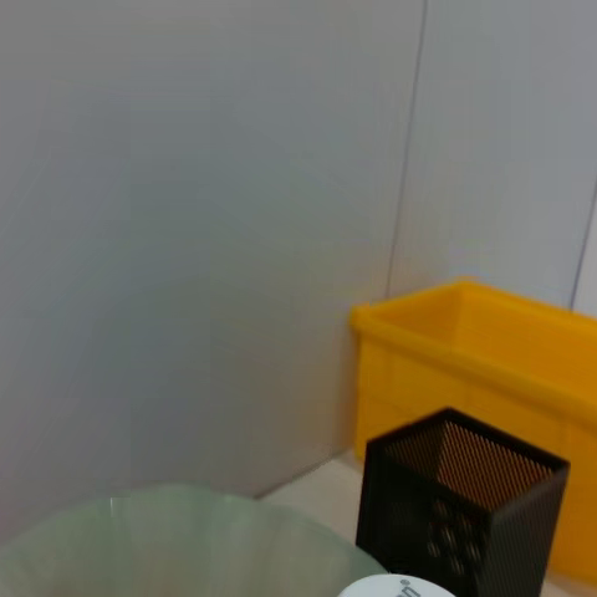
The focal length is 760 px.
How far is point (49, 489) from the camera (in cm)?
39.8
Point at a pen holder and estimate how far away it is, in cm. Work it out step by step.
Pixel: (459, 511)
Edge pixels: (362, 480), (554, 526)
Span in the image = sqrt((554 - 362)^2 + (526 - 480)^2) = 197 px
True span ≈ 9.6 cm
Distance = focal length * true span / span in the image = 760 * 9.6 / 197 = 37.0 cm
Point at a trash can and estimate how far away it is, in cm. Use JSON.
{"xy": [484, 361], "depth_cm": 47.4}
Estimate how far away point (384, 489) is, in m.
0.385
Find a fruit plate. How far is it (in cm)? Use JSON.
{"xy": [161, 534], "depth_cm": 39.9}
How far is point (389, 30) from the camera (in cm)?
50.4
